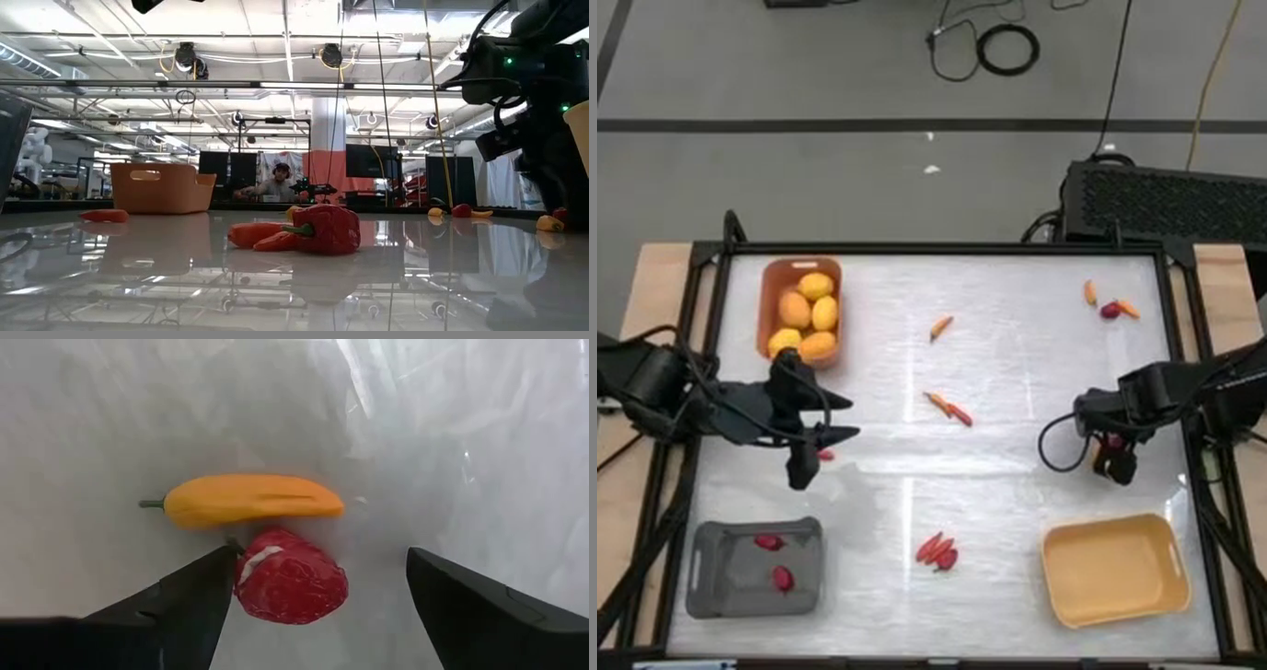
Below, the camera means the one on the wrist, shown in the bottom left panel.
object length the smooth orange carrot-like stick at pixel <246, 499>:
5.3 centimeters
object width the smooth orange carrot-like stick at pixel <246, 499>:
1.5 centimeters
